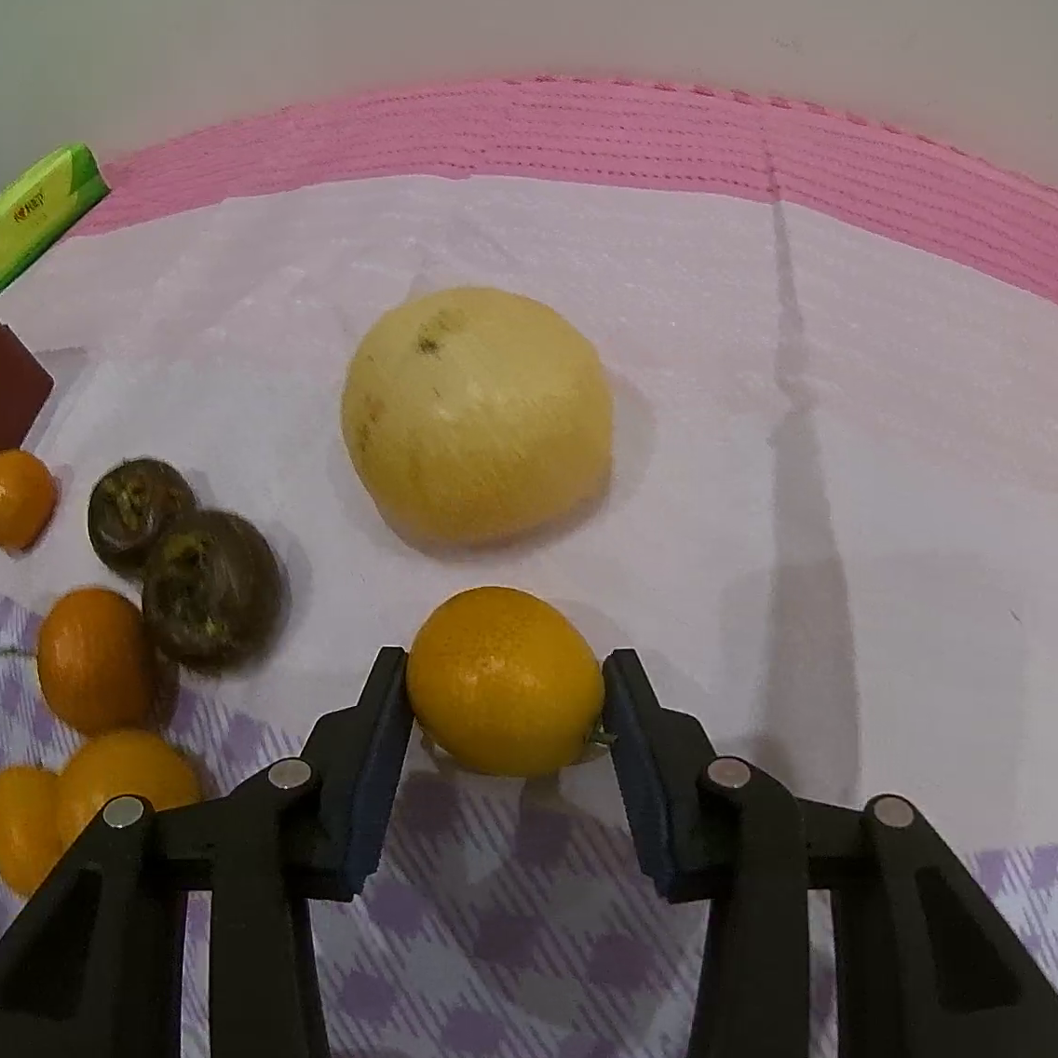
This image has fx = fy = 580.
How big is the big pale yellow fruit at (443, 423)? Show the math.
Actual size ~ 6.3 cm
Endpoints: (349, 455), (603, 370)
Apparent size = sqrt((603 - 349)**2 + (455 - 370)**2) = 268 px
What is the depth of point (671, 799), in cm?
7.6
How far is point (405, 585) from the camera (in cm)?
14.8
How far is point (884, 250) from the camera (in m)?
0.196
